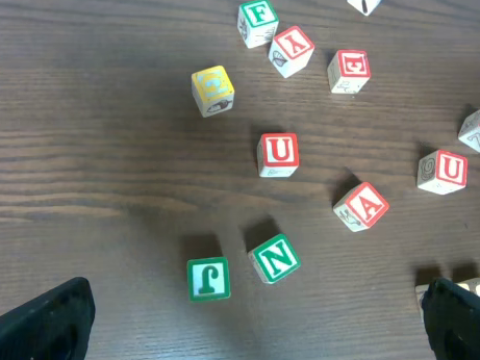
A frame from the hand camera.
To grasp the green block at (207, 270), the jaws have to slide left.
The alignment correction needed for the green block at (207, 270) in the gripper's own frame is 1.4 inches left and 4.0 inches down.
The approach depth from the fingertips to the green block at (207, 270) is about 5.0 inches.
